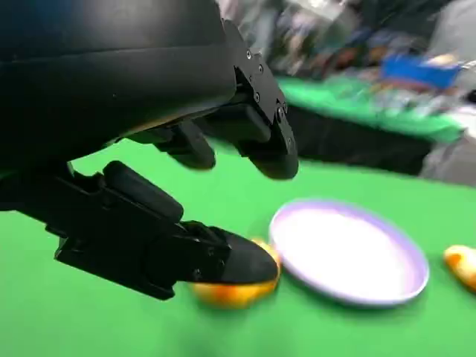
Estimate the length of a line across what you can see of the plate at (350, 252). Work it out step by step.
Actual span ~ 19.3 cm
Opposite edges: (270, 223), (426, 284)
Span in the image = sqrt((426 - 270)**2 + (284 - 223)**2) = 168 px
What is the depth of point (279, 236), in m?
0.397
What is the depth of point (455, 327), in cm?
29.8
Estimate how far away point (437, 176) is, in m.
1.034
